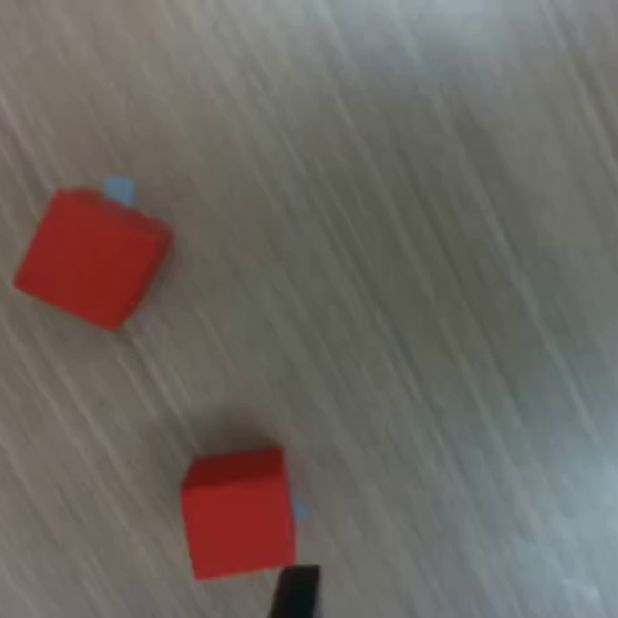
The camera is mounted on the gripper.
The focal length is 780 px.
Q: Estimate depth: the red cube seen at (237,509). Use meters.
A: 0.199m
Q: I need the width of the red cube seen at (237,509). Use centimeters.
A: 2.7cm
